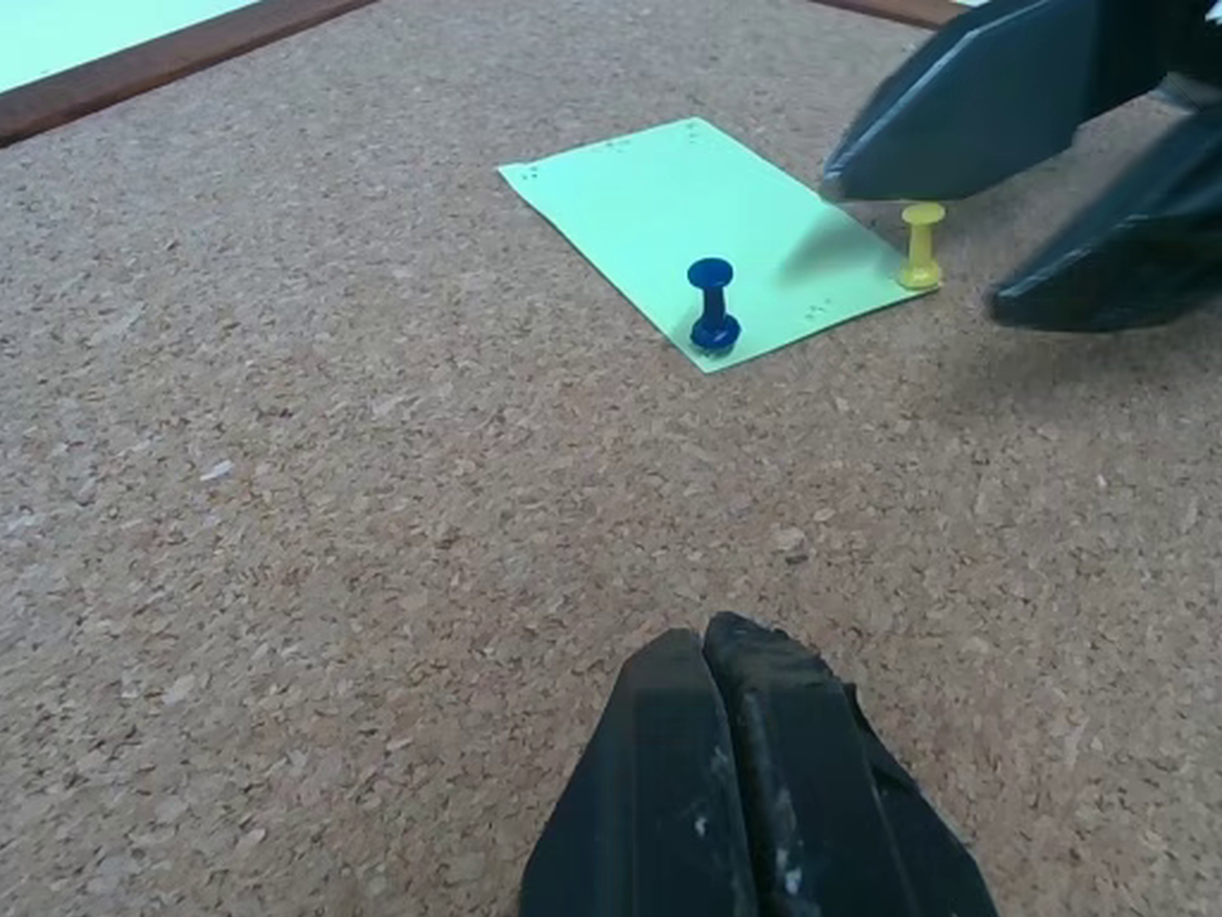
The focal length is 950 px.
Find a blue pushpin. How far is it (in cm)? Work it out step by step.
Location: (710, 304)
Opposite edges: (711, 258), (715, 351)
Apparent span = sqrt((715 - 711)**2 + (351 - 258)**2) = 93 px
Actual span ~ 1.4 cm
Distance = focal length * actual span / apparent span = 950 * 1.4 / 93 = 14.3 cm
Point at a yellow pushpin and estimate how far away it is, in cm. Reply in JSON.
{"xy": [920, 242], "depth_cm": 15.7}
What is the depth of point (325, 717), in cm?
10.3
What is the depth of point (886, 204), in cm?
18.3
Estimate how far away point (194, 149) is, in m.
0.191
